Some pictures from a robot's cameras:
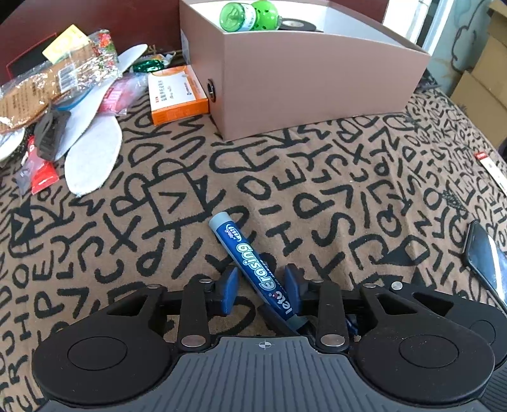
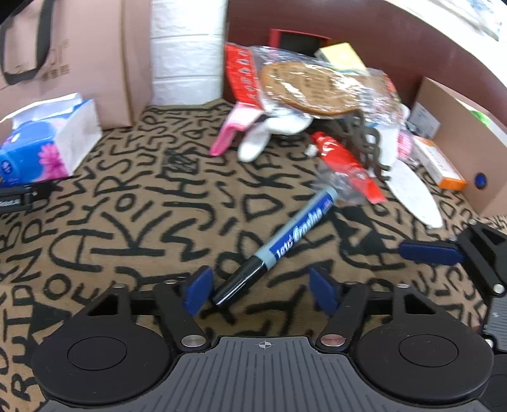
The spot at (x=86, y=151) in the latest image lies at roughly 22.5 centimetres from the camera.
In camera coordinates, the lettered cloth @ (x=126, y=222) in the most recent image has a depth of 17.5 centimetres.
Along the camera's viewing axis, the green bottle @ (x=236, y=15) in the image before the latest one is 21.6 centimetres out.
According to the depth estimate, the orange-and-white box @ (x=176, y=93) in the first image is 24.1 centimetres from the camera.
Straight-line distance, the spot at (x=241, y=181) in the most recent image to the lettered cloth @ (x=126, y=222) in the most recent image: 11.0 centimetres.
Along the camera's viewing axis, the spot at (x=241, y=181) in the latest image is 22.1 centimetres out.
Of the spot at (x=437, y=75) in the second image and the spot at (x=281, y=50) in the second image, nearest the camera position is the spot at (x=281, y=50) in the second image.
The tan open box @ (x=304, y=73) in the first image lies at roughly 19.0 centimetres from the camera.
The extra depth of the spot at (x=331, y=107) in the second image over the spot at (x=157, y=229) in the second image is 8.4 centimetres.
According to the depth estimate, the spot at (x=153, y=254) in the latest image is 16.0 centimetres from the camera.
